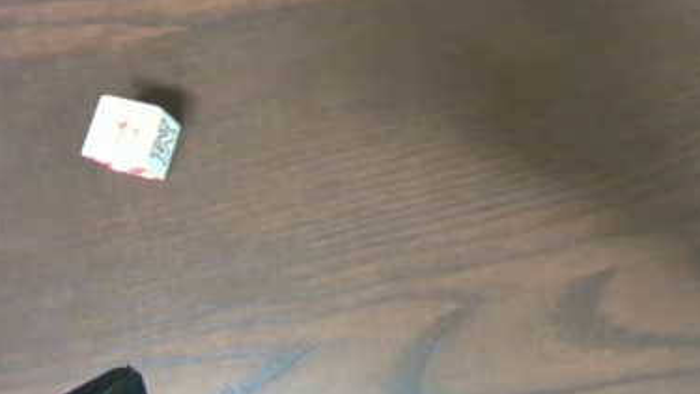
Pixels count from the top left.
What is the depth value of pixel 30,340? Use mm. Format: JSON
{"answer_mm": 315}
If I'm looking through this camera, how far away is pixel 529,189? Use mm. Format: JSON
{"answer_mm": 312}
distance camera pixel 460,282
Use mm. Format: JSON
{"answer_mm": 305}
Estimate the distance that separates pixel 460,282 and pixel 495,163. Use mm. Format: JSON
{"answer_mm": 66}
